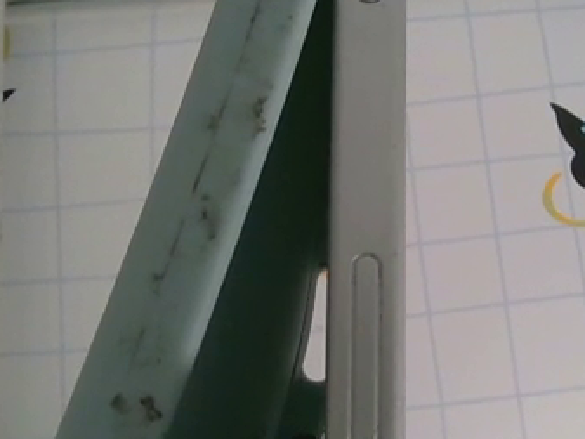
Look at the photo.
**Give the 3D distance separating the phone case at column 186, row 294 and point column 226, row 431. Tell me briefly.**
Straight line: 3.3 centimeters.

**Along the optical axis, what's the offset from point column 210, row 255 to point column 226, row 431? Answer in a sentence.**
It's 2.4 centimeters farther away.

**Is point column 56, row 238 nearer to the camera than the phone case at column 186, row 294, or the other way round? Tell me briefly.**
Looks like the phone case at column 186, row 294.

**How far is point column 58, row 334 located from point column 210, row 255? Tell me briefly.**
Just about 61.1 centimeters.

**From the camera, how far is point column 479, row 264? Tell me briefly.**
63.5 centimeters or so.

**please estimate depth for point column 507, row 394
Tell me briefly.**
About 60.3 centimeters.

